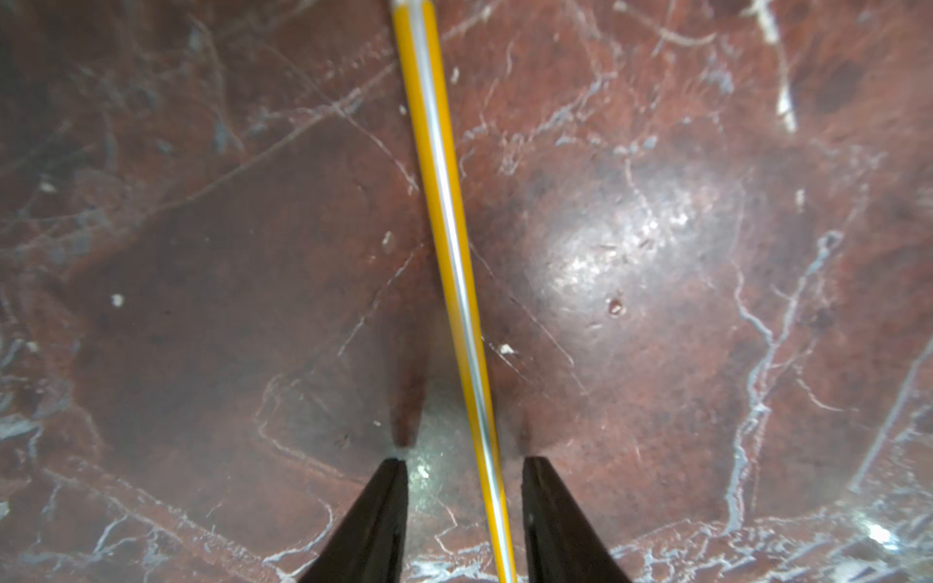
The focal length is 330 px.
the yellow pencil horizontal offset from tool tip: Left by 0.7 cm
the yellow pencil depth value: 6.3 cm
Wrist camera up/down from the gripper axis toward the yellow pencil: Up
